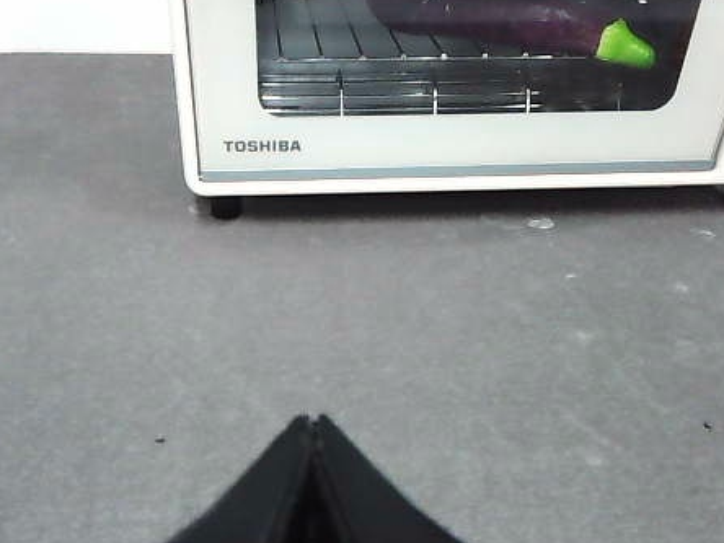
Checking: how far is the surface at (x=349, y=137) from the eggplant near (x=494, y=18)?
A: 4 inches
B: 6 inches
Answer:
A
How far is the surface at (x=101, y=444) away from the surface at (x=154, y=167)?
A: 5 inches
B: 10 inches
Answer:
B
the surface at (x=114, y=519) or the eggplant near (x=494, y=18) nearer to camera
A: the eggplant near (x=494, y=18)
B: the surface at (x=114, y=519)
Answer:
B
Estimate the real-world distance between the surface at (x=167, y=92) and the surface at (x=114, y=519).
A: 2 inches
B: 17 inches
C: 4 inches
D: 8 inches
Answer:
B
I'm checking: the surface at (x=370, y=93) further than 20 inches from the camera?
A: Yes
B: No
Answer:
B
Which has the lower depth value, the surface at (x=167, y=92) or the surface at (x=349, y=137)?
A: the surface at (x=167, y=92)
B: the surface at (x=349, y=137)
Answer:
B
